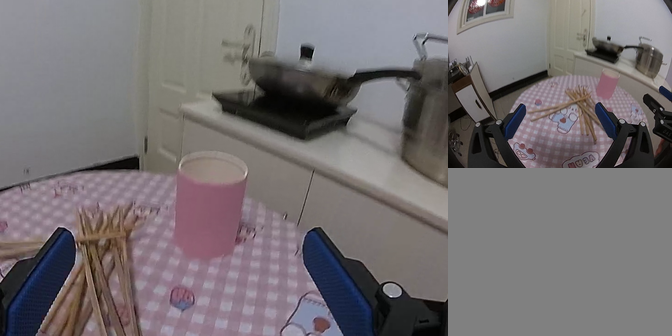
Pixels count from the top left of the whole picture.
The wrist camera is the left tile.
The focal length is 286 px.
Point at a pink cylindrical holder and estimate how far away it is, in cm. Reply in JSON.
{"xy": [210, 203], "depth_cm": 30.2}
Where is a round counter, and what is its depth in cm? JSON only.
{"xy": [226, 316], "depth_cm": 25.3}
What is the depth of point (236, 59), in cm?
118.8
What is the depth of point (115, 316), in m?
0.239
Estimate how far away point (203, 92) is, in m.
1.403
